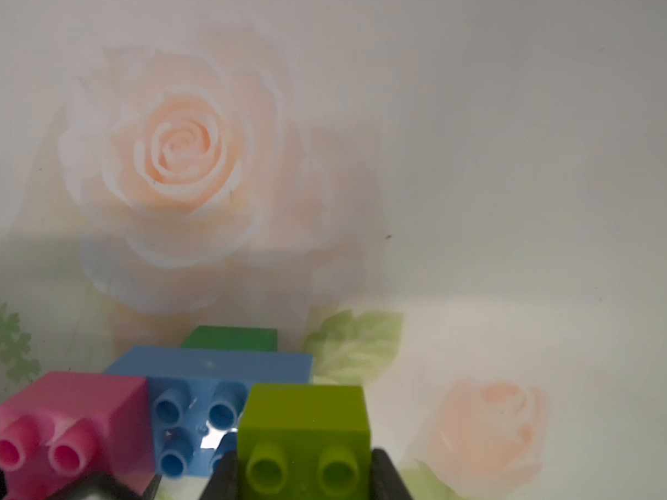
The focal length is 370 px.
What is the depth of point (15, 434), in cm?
9.8
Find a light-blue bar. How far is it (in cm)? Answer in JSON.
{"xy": [207, 382], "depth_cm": 11.3}
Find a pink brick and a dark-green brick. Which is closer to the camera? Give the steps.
Pink brick: at (72, 423), depth ≈ 9.9 cm
Dark-green brick: at (231, 338), depth ≈ 14.1 cm
Comparison: 9.9 < 14.1
Closer to the camera: pink brick
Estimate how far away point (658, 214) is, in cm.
12.3
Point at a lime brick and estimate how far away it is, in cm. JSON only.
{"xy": [306, 456], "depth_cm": 8.2}
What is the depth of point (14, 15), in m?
0.138
